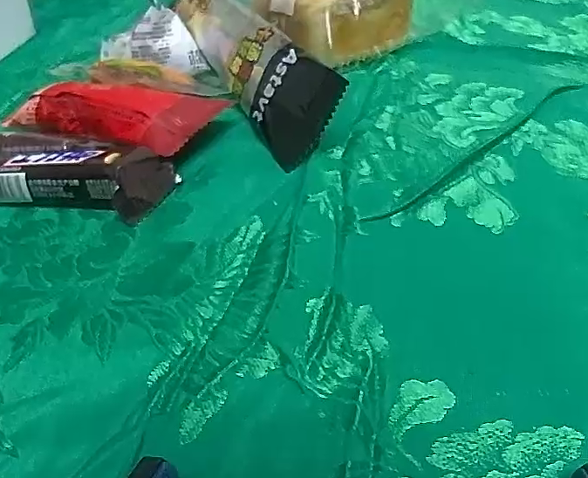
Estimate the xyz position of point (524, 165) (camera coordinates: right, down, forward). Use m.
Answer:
(0.091, -0.032, 0.201)

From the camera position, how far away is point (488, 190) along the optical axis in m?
0.19

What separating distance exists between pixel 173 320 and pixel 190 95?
11.7 cm

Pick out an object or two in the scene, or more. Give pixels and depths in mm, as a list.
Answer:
- black packet [290, 107]: 212 mm
- red packet [120, 112]: 224 mm
- dark brown chocolate bar [58, 180]: 203 mm

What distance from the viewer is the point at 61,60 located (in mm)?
373

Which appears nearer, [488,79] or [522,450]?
[522,450]

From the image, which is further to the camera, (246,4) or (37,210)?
(246,4)

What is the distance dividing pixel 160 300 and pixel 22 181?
3.86 inches

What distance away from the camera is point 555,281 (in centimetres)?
15.2

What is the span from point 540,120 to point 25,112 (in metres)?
0.26

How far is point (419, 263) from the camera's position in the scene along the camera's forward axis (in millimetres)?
163

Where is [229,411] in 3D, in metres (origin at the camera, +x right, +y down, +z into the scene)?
(-0.017, 0.042, 0.130)

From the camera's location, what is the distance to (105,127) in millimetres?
226

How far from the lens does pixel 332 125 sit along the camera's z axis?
234mm

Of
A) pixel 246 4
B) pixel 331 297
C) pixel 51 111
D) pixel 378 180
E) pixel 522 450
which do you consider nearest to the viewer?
pixel 522 450

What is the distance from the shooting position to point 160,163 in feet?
0.68

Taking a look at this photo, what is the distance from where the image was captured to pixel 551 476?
0.10 meters

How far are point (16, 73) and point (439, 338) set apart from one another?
0.39 meters
